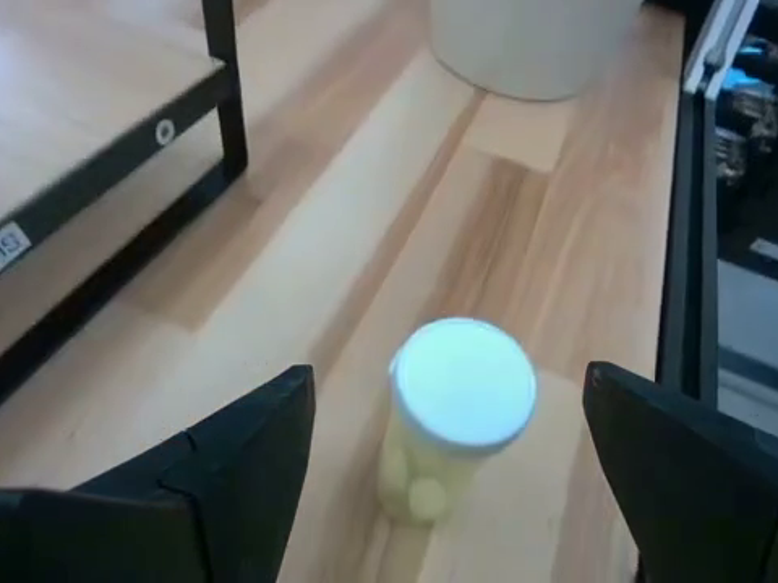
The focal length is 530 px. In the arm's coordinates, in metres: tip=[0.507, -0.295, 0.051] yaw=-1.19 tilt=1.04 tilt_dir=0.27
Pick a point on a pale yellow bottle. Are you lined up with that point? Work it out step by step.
Pale yellow bottle: at (462, 374)
Going straight down, the gripper lands at: (449, 387)
Error right in the picture ~ -0.003 m
Error up in the picture ~ -0.007 m (as if seen from straight overhead; perspective puts the point's pixel above the landing spot)
Picture right, in the arm's axes = (cos(yaw), sin(yaw)) = (cos(-1.19), sin(-1.19)) = (0.372, -0.928)
Picture up, in the arm's axes = (-sin(yaw), cos(yaw)) = (0.928, 0.372)
Move = error right * picture right + error up * picture up = -0.003 * (0.372, -0.928) + (-0.007) * (0.928, 0.372) = (-0.008, 0.000) m
Target = tip + move = (0.507, -0.295) + (-0.008, 0.000) = (0.499, -0.295) m
Length of the move = sqrt((-0.008)**2 + 0.000**2) = 0.008 m
Lined up (within 0.02 m)? 0.008 < 0.02, so yes
